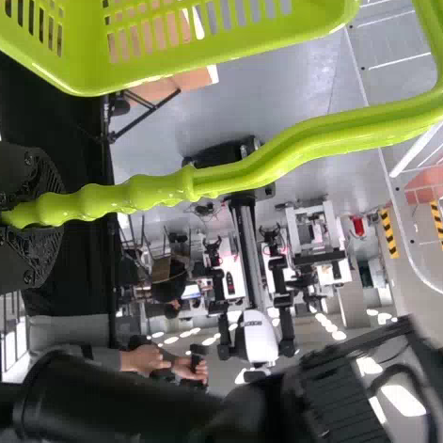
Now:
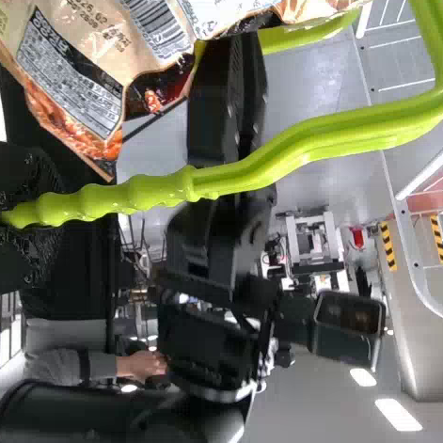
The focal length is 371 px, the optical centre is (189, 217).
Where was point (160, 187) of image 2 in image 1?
moved
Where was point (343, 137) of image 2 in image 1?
moved
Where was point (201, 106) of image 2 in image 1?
moved
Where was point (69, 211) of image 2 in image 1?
moved
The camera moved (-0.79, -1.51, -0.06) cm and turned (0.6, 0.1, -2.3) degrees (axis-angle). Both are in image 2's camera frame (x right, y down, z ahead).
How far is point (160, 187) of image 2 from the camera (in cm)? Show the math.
Same point in image 1: it moved, so can't triangulate
Estimated depth ≈ 14.0 cm
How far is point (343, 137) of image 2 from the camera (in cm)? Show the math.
Same point in image 1: it moved, so can't triangulate
Estimated depth ≈ 12.3 cm
